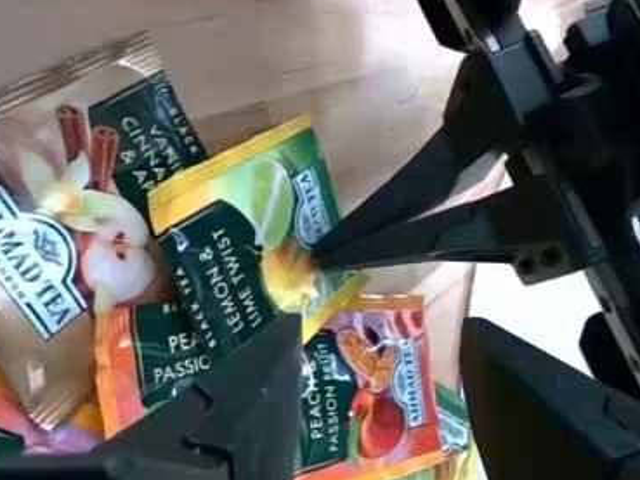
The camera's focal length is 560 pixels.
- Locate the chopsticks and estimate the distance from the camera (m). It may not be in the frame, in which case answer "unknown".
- unknown
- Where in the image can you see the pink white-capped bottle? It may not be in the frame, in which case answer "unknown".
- unknown
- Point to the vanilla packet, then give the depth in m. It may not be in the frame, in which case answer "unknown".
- x=26, y=243, 0.123 metres
